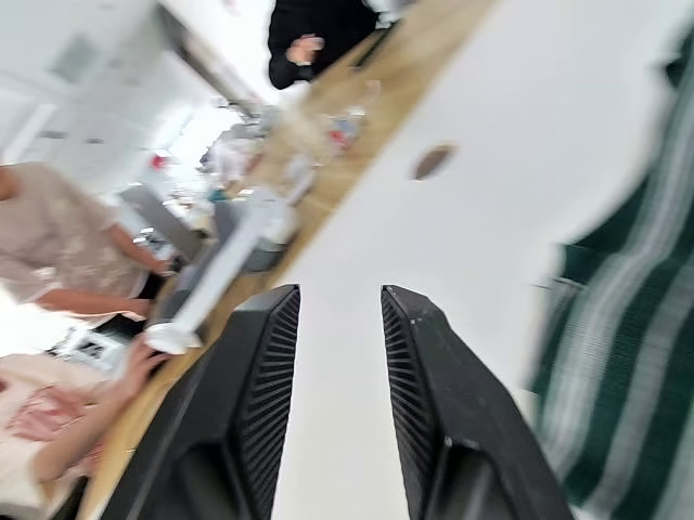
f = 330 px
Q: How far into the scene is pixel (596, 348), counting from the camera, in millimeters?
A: That's 137 millimeters.
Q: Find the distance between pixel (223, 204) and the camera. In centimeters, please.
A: About 48.7 centimeters from the camera.
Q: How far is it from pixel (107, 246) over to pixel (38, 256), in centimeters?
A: That's roughly 16.6 centimeters.
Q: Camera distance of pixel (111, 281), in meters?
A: 1.015 meters.
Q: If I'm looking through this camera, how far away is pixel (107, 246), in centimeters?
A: Estimated at 101.8 centimeters.
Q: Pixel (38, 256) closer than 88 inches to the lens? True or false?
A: true
